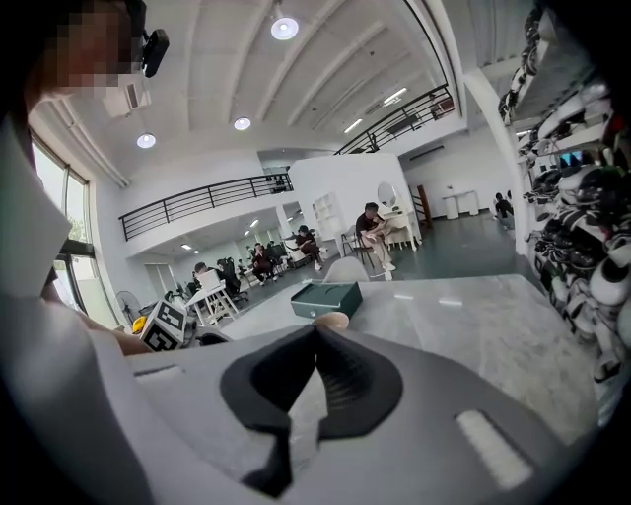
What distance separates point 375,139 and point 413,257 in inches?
182.82

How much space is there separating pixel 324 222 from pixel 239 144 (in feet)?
15.523

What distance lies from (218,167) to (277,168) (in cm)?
263.4

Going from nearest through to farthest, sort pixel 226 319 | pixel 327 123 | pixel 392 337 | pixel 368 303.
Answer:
pixel 392 337 → pixel 368 303 → pixel 226 319 → pixel 327 123

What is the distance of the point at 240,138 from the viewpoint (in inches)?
189.38

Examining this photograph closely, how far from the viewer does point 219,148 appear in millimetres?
4469

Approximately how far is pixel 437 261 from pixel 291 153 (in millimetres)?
7175

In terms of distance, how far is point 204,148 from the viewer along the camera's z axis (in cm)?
420.3

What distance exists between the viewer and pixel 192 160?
4028mm

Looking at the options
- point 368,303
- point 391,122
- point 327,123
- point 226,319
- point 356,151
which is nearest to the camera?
point 368,303

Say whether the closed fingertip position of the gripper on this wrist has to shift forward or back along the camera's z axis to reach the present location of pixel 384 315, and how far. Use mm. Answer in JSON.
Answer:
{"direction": "forward", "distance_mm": 310}

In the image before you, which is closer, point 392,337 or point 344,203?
point 392,337

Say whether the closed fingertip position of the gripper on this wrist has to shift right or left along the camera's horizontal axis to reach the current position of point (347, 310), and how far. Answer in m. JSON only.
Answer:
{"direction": "right", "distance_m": 0.112}

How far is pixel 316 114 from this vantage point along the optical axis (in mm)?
5418

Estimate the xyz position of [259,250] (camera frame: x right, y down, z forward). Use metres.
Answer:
(-1.719, -0.030, 4.405)

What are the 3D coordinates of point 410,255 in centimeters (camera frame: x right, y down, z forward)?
(188.0, 9.8, 265.3)

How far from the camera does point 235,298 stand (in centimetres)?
356.2

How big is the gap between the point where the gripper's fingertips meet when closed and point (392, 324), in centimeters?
37.2

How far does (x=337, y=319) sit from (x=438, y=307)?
30.3 centimetres

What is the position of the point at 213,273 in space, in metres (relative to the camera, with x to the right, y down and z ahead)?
(-1.588, 0.353, 2.033)

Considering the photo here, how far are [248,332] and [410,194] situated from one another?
3772 millimetres

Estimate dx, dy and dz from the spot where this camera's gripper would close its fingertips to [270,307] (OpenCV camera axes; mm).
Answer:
(-240, 256, 662)

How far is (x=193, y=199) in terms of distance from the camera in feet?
13.399

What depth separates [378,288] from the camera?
0.584m

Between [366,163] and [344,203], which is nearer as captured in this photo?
[366,163]

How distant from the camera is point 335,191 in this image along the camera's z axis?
4.236m

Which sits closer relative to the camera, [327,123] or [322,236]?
[322,236]
